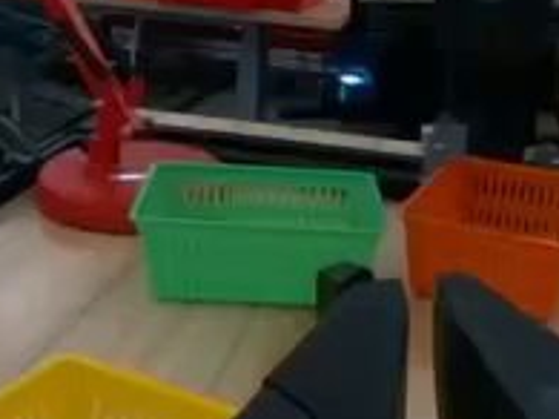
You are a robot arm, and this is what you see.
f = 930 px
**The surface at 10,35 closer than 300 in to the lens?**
Yes

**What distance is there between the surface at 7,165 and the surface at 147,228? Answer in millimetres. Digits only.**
241

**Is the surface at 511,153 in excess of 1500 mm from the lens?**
No

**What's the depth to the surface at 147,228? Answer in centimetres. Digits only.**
56.0

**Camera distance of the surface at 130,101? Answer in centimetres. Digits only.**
75.4

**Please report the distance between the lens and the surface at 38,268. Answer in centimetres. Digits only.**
60.8

